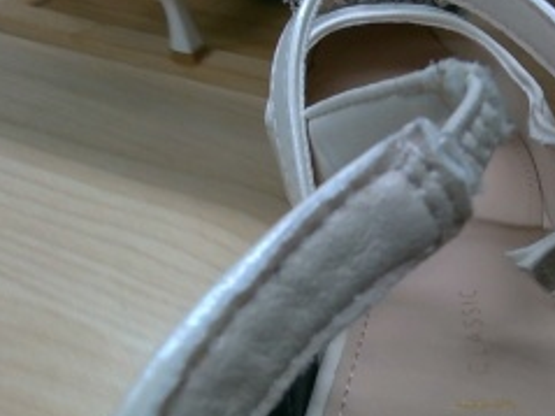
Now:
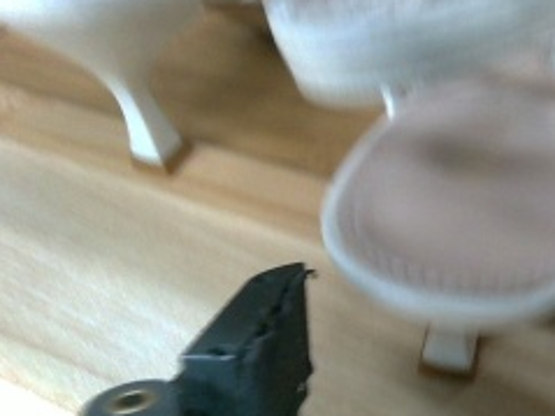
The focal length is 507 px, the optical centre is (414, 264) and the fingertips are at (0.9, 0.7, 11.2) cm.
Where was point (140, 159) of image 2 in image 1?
[176, 55]
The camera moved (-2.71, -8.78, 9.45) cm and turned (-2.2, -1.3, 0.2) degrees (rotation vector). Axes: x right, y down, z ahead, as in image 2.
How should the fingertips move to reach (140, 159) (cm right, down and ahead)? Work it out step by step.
Same point in image 1: (176, 55)
Lens distortion: small
Corrected for the turn = (176, 55) rotated by (2.2, 1.3, -0.2) degrees = (185, 35)
Parallax in y = 35 − 159 = -124 px
Pixels from centre = 35 − 264 = -229 px
Depth = (focal length × move down − pixels from centre × move ahead) ÷ parallax = (507 × (-8.78) − (-229) × 9.45) ÷ (-124) = (-4451.46 − (-2164.05)) ÷ (-124) = -2287.41 ÷ (-124) = 18.4 cm
Right of the camera = (x − centre x) × depth ÷ focal length = (140 − 414) × 18.4 ÷ 507 = -9.9 cm
Down from the camera = (y − centre y) × depth ÷ focal length = (159 − 264) × 18.4 ÷ 507 = -3.8 cm
From the fingertips = (right, down, depth) − fingertips = (-9.9, -3.8, 18.4) − (0.9, 0.7, 11.2) = (-10.8, -4.5, 7.2) cm
Between the fingers? no
